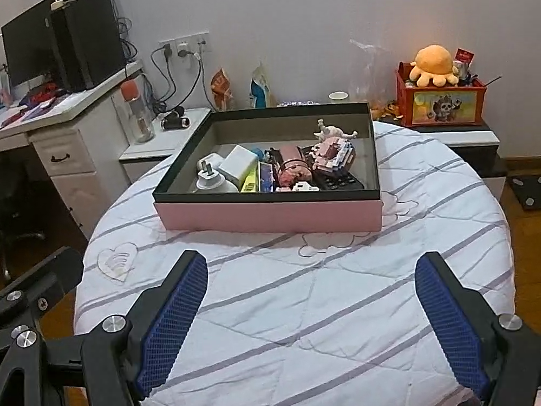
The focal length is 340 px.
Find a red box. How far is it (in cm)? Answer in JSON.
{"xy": [452, 105], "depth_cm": 114.8}
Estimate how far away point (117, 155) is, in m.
1.203
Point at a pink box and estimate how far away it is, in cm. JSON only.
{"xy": [326, 210], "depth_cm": 37.0}
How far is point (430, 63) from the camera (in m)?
1.121
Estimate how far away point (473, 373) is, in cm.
6.7
